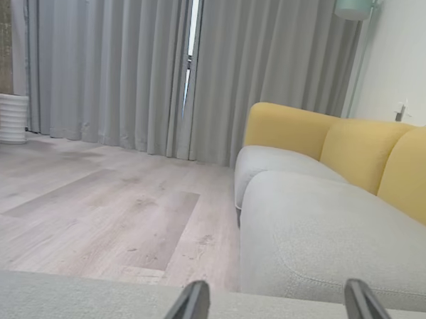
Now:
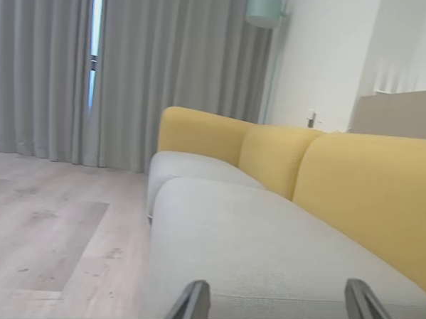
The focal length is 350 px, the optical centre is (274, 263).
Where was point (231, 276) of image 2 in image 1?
[328, 264]
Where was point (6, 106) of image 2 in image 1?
[113, 103]
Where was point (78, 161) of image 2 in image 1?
[172, 154]
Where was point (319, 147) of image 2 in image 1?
[409, 141]
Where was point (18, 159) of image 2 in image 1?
[122, 152]
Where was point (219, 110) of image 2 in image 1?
[304, 105]
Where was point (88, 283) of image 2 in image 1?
[185, 265]
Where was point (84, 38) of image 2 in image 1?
[182, 39]
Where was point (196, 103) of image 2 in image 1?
[282, 98]
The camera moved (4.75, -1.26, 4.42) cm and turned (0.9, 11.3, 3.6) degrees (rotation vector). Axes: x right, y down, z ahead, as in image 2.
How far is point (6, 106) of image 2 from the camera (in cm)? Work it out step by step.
Same point in image 1: (113, 103)
Lens distortion: too large to triangulate
Depth by eye ~ 281.9 cm
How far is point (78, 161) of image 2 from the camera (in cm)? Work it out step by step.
Same point in image 1: (172, 154)
Lens distortion: small
Corrected for the turn = (172, 154) rotated by (-0.9, -11.3, -3.6) degrees = (85, 160)
Shift in x = 85 - 78 = 7 px, too small to triangulate
Depth by eye ~ 312.9 cm
